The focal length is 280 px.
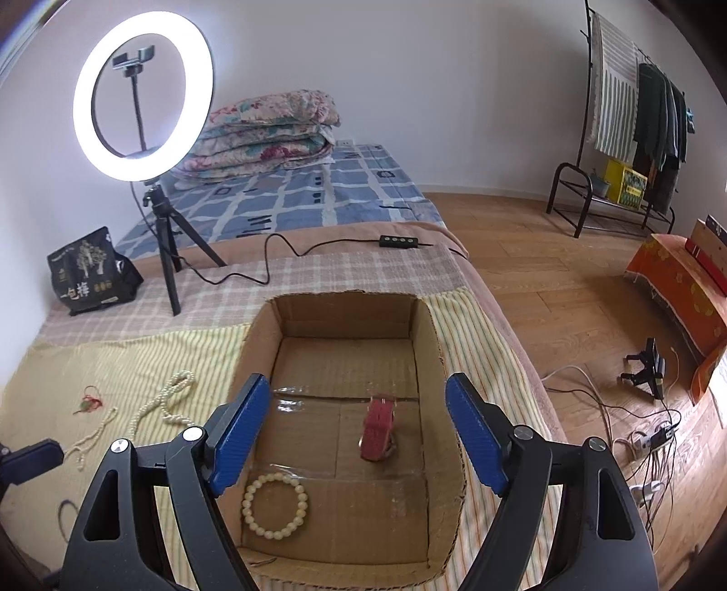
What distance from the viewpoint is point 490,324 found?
12.86 inches

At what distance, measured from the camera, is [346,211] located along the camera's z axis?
0.644 metres

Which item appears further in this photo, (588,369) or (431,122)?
(431,122)

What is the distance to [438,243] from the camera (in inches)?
18.31

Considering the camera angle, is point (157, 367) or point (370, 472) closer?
point (370, 472)

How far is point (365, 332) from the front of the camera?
31.5 centimetres

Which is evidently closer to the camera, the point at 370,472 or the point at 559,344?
the point at 370,472

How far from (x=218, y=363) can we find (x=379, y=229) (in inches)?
14.92

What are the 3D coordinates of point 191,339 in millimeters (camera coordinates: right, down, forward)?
(-222, 50, 324)

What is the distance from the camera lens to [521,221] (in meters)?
1.328

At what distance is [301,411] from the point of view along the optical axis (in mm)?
254

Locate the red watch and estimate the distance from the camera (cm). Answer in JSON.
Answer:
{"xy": [376, 428], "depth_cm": 18.8}

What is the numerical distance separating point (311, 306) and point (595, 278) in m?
1.300

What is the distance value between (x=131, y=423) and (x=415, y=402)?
330 millimetres

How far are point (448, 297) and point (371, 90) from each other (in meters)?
1.377

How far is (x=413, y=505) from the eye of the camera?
0.181 m

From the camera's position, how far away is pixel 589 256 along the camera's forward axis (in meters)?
1.073

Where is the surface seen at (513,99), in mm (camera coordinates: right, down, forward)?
(931, -1214, 1153)
